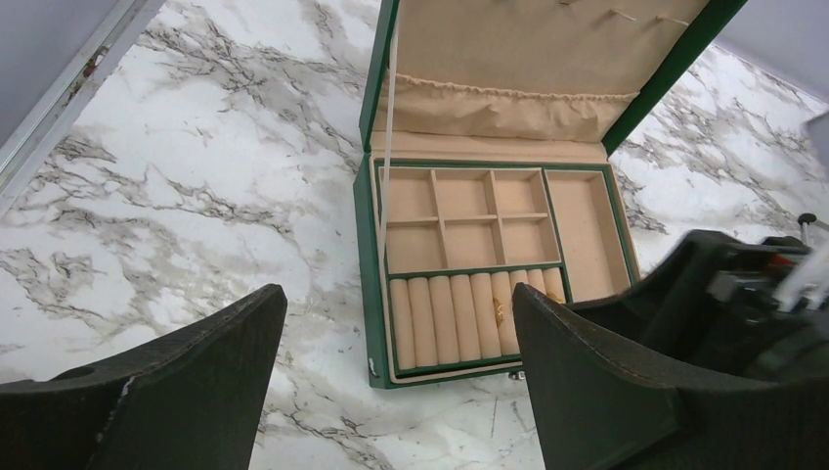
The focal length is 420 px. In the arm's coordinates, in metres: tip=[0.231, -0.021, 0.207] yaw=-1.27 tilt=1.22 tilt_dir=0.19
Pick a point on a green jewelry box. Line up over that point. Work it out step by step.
Green jewelry box: pixel (531, 80)
Where the gripper would land: (337, 345)
Gap right in the picture ≈ 0.119 m
Gap up in the picture ≈ 0.182 m
Picture right, in the arm's axes = (cos(yaw), sin(yaw)) = (cos(-1.27), sin(-1.27)) = (0.296, -0.955)
Picture up, in the arm's axes = (-sin(yaw), cos(yaw)) = (0.955, 0.296)
Move = gap right × picture right + gap up × picture up = 0.119 × (0.296, -0.955) + 0.182 × (0.955, 0.296) = (0.209, -0.060) m
Goal = tip + move = (0.231, -0.021) + (0.209, -0.060) = (0.440, -0.081) m
Length of the move = √(0.209² + (-0.060)²) = 0.217 m
Lined up already (within 0.02 m)? 0.217 ≥ 0.02, so no
